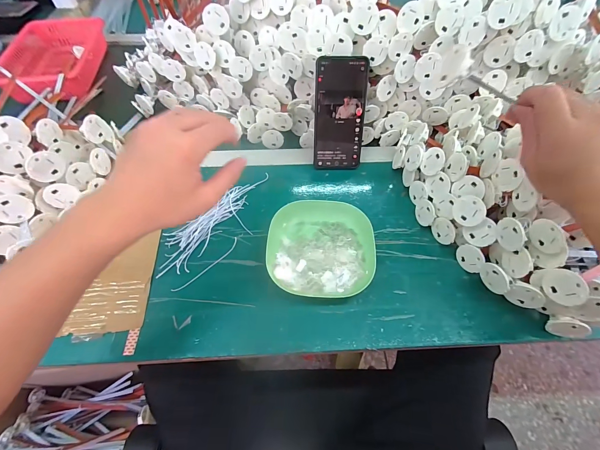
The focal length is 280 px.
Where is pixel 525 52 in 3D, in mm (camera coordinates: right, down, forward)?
(309, -237, 390)

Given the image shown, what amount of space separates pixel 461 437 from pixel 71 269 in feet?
1.879

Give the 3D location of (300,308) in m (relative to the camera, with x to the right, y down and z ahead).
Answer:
(0.001, 0.107, 0.367)

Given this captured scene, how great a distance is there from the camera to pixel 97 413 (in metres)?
0.814

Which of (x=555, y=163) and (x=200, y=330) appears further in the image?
(x=200, y=330)

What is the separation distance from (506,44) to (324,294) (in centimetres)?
42.1

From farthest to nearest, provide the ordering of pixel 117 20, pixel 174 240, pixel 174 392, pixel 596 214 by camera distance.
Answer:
pixel 117 20 > pixel 174 392 > pixel 174 240 > pixel 596 214

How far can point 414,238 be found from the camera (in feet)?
1.392

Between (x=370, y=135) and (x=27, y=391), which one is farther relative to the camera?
(x=27, y=391)

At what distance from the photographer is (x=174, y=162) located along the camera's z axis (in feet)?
0.756

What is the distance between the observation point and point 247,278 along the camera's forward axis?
38.9cm

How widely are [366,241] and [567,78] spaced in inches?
16.43

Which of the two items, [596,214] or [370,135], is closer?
[596,214]

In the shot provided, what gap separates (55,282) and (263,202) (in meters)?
0.281

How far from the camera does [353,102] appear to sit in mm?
434

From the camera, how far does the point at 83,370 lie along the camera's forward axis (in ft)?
2.891

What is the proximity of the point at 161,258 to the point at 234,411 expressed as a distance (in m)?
0.322

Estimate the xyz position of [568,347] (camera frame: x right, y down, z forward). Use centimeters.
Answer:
(93.7, 42.5, 99.3)

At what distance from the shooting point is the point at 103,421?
0.823 m

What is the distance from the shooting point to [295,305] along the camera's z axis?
36.9cm

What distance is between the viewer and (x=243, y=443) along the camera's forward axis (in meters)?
0.504

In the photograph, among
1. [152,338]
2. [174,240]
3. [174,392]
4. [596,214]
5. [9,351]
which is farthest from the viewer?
[174,392]

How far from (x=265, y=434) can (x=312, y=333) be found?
314 millimetres
